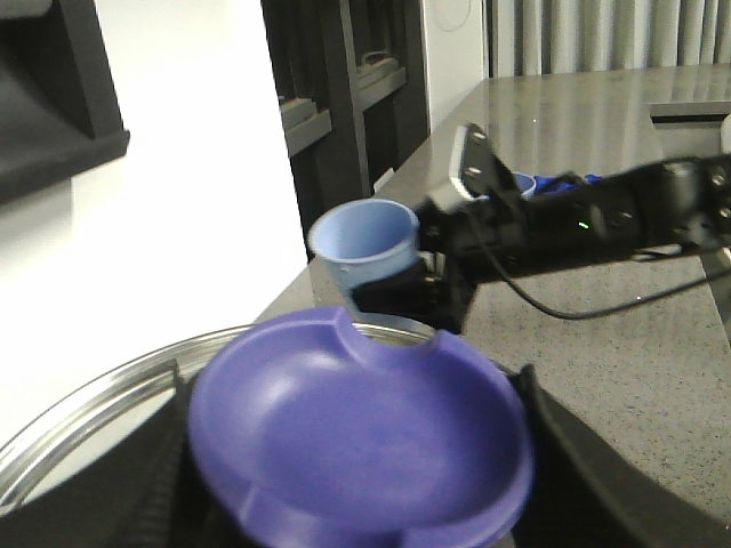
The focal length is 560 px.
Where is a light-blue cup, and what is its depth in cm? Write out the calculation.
Pixel: (363, 239)
Edge pixels: (324, 262), (414, 214)
Size in the image = sqrt((414 - 324)^2 + (262 - 214)^2) = 102 px
Actual size: about 8.2 cm
Distance from the camera = focal length * actual size / size in the image = 560 * 8.2 / 102 = 45.0 cm
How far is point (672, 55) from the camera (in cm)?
223.6
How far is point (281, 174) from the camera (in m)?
0.869
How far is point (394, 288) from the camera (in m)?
0.438
